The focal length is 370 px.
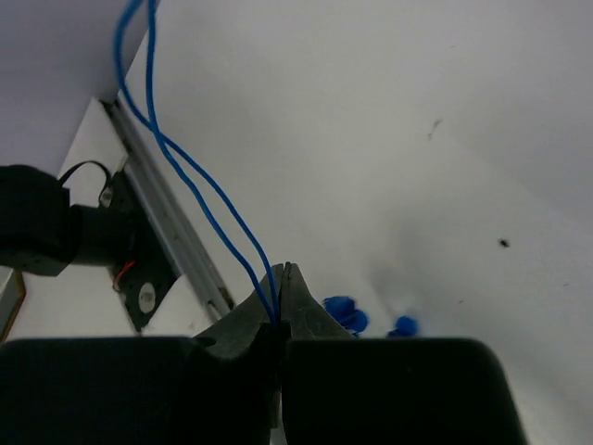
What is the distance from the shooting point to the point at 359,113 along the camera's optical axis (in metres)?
0.241

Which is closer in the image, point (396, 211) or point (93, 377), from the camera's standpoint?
point (93, 377)

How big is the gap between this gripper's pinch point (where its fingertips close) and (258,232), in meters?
0.140

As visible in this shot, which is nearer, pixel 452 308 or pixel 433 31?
pixel 452 308

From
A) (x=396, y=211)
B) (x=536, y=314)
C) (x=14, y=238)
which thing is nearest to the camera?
(x=536, y=314)

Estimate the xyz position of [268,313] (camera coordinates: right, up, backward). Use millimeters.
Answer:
(-8, -22, -93)

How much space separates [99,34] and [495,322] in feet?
1.962

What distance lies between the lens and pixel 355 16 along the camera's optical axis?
0.836ft

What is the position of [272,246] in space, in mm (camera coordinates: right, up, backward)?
(-19, -16, -274)

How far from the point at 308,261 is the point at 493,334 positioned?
11.9 centimetres

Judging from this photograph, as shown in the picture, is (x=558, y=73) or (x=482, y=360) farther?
(x=558, y=73)

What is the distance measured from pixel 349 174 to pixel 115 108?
43.0 centimetres

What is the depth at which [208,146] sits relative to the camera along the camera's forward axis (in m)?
0.348

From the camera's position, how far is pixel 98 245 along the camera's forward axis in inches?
13.98

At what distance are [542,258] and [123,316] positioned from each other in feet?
1.314

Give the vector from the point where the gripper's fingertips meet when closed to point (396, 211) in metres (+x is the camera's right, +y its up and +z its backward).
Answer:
(0.062, 0.027, -0.065)

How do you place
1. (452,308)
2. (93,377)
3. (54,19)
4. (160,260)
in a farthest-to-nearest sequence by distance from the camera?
(54,19) > (160,260) > (452,308) > (93,377)

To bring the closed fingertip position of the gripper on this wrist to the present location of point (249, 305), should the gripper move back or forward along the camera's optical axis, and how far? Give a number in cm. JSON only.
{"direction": "back", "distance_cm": 5.0}

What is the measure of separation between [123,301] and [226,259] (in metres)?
0.172

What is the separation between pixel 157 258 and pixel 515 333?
0.313m

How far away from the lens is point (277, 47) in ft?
0.998

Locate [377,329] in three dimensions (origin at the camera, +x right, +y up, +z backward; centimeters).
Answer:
(4.5, -6.0, -21.0)

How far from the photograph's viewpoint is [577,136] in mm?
162

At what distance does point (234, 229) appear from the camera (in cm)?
30.5

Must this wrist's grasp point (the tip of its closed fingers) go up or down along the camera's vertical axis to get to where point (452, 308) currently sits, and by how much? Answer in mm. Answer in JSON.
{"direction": "down", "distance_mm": 23}

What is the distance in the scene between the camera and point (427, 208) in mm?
201

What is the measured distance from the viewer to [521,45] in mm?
182
